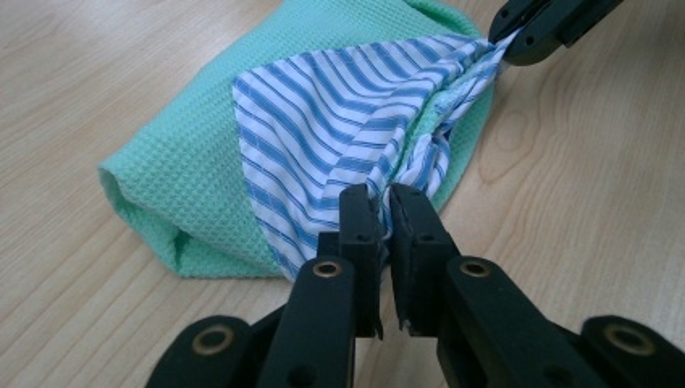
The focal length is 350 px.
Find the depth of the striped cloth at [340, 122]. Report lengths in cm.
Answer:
13.8
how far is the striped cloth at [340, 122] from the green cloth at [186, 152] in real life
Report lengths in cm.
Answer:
6.2
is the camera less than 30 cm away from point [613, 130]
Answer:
yes
